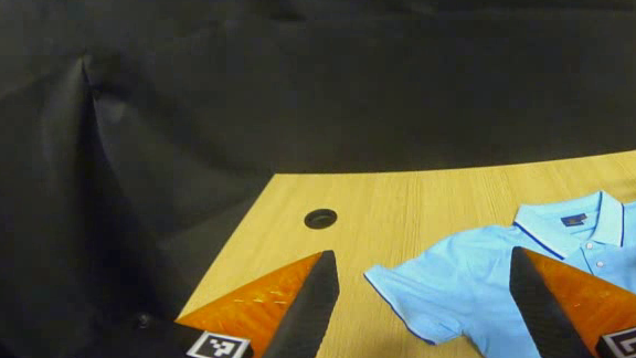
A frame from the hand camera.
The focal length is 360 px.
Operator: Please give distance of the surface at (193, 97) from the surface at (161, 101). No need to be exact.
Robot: approximately 6 centimeters
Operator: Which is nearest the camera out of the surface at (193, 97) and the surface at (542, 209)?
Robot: the surface at (542, 209)
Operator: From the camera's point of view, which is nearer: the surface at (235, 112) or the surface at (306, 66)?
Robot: the surface at (306, 66)
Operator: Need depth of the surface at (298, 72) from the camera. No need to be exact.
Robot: approximately 51 centimeters
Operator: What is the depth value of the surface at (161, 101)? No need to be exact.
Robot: approximately 55 centimeters
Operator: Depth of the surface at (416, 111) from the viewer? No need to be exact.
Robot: approximately 51 centimeters
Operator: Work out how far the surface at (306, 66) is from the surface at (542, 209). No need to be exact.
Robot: approximately 42 centimeters
